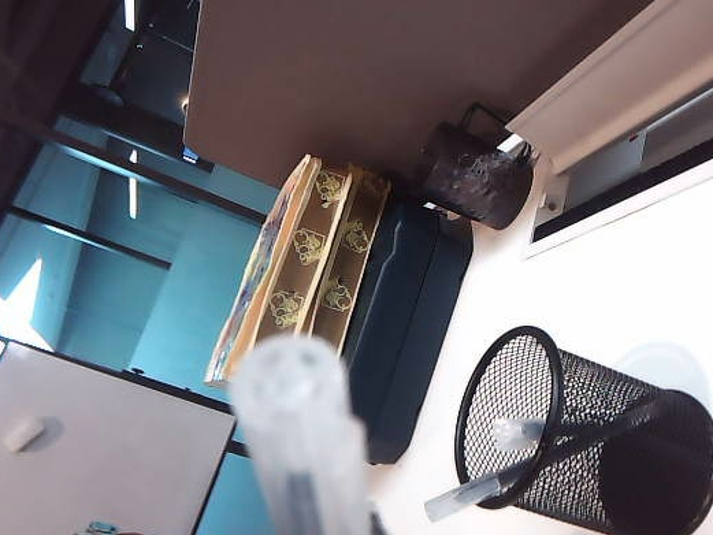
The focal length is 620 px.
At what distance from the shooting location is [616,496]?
291mm

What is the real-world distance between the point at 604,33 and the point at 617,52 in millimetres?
41

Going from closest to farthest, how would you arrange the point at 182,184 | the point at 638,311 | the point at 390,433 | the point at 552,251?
the point at 638,311 → the point at 552,251 → the point at 390,433 → the point at 182,184

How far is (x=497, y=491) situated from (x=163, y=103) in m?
5.24

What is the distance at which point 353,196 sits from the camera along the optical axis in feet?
2.39

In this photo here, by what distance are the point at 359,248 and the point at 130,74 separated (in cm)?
488.9

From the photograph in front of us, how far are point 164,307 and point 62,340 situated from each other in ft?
7.05

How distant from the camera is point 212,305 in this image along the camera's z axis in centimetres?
305.0

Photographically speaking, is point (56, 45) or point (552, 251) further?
point (56, 45)

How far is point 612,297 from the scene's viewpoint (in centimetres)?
41.3

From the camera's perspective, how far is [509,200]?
0.60 metres

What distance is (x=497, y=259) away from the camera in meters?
0.61

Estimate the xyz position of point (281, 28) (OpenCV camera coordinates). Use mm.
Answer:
(-68, -219, 583)

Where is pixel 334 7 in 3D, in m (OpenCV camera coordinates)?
(-0.018, -0.220, 0.537)

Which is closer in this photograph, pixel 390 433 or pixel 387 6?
pixel 387 6

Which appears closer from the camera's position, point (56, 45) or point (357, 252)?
point (357, 252)

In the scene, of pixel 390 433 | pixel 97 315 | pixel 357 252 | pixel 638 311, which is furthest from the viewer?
pixel 97 315

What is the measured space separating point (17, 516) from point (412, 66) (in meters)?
2.27

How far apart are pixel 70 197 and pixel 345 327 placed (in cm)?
491.7

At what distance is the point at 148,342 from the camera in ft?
9.50

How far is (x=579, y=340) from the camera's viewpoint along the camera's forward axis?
430 millimetres

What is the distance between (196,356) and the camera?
2940 mm

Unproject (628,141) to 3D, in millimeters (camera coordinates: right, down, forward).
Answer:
(209, -97, 471)
